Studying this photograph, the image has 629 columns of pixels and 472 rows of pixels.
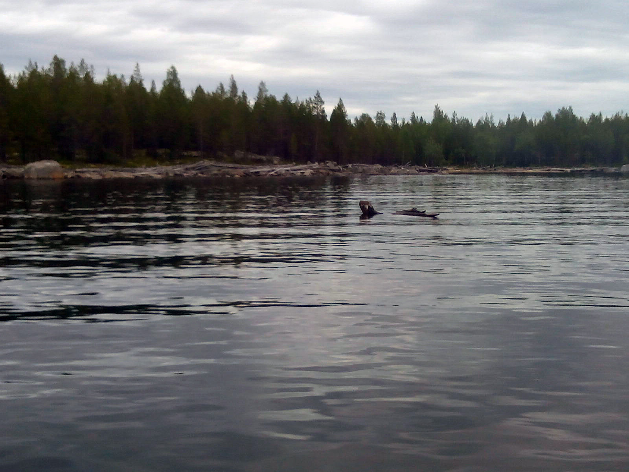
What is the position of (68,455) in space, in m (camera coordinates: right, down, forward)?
(-2.77, 2.47, 7.75)

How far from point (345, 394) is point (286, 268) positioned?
1199 centimetres

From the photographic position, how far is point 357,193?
242ft

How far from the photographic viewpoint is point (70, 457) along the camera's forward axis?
7.70m

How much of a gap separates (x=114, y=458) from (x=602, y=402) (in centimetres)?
631

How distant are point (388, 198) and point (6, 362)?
5367 cm

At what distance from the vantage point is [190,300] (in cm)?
1641

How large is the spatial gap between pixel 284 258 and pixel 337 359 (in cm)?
1273

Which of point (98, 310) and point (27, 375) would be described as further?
point (98, 310)

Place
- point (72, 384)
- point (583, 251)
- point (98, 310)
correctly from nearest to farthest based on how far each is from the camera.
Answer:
point (72, 384)
point (98, 310)
point (583, 251)

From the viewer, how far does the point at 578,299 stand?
16172 millimetres

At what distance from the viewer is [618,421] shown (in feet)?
28.2

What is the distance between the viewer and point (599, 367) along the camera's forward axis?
10828 millimetres

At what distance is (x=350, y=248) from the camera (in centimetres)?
2659

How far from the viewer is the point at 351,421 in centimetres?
866

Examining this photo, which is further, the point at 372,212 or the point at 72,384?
the point at 372,212

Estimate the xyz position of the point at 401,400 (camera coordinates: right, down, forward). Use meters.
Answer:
(1.18, 2.24, 9.41)

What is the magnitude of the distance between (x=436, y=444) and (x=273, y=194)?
6370 cm

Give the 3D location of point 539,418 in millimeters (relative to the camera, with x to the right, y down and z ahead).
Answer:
(2835, 2304, 8695)

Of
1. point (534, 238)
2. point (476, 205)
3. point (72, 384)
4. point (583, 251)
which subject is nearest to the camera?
point (72, 384)

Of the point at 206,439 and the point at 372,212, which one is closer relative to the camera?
the point at 206,439

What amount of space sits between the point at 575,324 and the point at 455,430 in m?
6.34

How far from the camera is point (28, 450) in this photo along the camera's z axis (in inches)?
311
